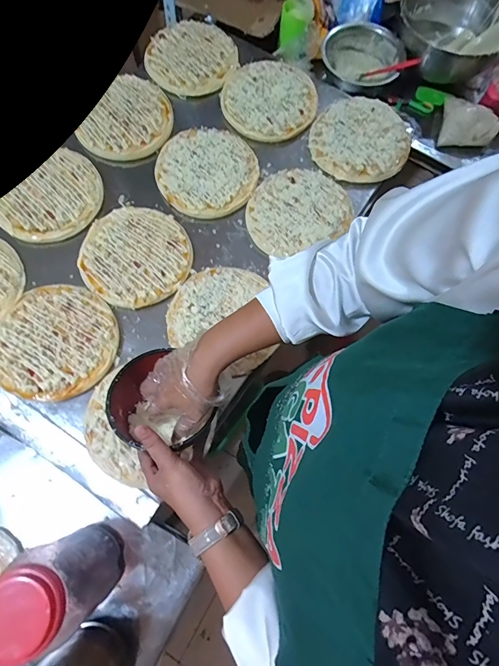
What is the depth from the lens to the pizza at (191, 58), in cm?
81.5
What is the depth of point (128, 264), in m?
0.661
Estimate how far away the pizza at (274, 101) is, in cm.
78.9
